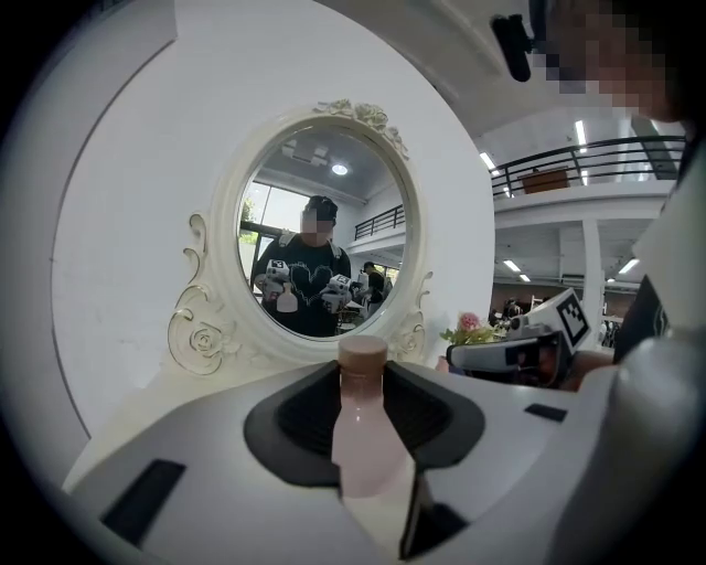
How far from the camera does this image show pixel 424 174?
50.6 cm

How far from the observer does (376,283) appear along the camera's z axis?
479 mm

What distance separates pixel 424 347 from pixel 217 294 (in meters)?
0.60

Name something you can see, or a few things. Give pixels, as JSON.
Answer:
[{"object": "bottle", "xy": [363, 425]}]

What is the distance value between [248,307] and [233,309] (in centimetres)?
3.0

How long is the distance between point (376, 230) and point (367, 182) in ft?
0.47

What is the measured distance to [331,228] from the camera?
1.332ft

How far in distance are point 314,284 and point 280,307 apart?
0.315 ft

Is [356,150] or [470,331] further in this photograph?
[470,331]

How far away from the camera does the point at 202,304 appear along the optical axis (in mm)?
242

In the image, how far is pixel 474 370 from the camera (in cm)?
14.9

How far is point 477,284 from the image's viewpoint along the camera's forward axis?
2.516 ft

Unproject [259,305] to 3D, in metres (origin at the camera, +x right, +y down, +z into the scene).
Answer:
(-0.201, 0.049, 0.318)

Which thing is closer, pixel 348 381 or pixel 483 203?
pixel 348 381

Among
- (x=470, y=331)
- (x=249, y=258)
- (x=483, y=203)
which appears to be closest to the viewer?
(x=249, y=258)

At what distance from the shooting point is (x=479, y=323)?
0.46 m

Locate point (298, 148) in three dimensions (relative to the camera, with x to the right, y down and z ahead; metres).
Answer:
(-0.143, -0.333, 0.337)

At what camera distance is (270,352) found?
30.2 centimetres
